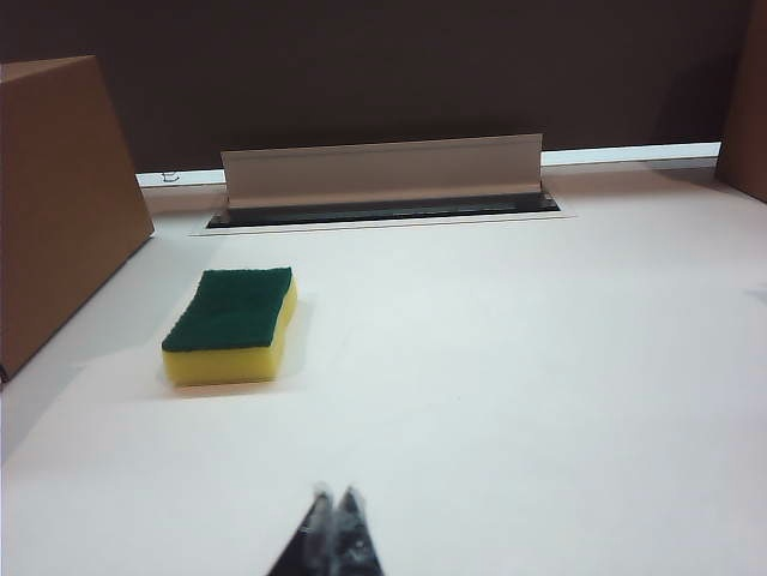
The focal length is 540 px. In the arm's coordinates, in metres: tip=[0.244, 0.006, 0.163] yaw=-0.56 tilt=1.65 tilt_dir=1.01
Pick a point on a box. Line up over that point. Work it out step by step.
Box: pixel (76, 219)
Going straight down, the gripper lands: below the picture
Gap right in the picture ≈ -0.257 m
Gap up in the picture ≈ 0.344 m
Picture right, in the arm's axes = (cos(yaw), sin(yaw)) = (cos(-0.56), sin(-0.56)) = (0.847, -0.531)
Picture up, in the arm's axes = (-sin(yaw), cos(yaw)) = (0.531, 0.847)
Move = gap right · picture right + gap up · picture up = -0.257 · (0.847, -0.531) + 0.344 · (0.531, 0.847) = (-0.035, 0.428) m
New position = tip + move = (0.244, 0.006) + (-0.035, 0.428) = (0.209, 0.434) m
Length of the move = √((-0.035)² + 0.428²) = 0.429 m
Lined up before the move (within 0.02 m)? 0.429 ≥ 0.02, so no
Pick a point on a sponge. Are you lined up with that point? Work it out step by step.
Sponge: pixel (228, 339)
Going straight down, the gripper lands: below the picture
Gap right in the picture ≈ -0.105 m
Gap up in the picture ≈ 0.222 m
Picture right, in the arm's axes = (cos(yaw), sin(yaw)) = (cos(-0.56), sin(-0.56)) = (0.847, -0.531)
Picture up, in the arm's axes = (-sin(yaw), cos(yaw)) = (0.531, 0.847)
Move = gap right · picture right + gap up · picture up = -0.105 · (0.847, -0.531) + 0.222 · (0.531, 0.847) = (0.029, 0.244) m
New position = tip + move = (0.244, 0.006) + (0.029, 0.244) = (0.273, 0.250) m
Length of the move = √(0.029² + 0.244²) = 0.246 m
Lined up (within 0.02 m)? 0.246 ≥ 0.02, so no
